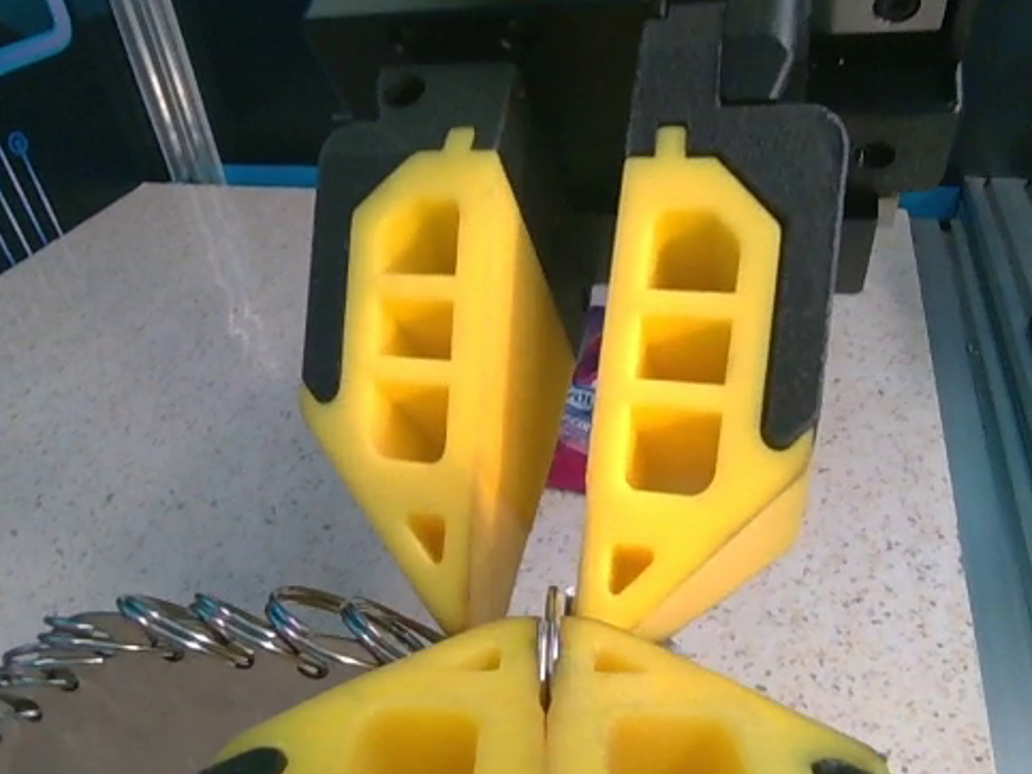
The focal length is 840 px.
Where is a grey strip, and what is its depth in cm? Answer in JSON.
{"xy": [154, 5], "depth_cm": 76.4}
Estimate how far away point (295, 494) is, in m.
0.43
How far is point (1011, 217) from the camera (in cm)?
60.5
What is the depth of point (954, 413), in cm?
44.7
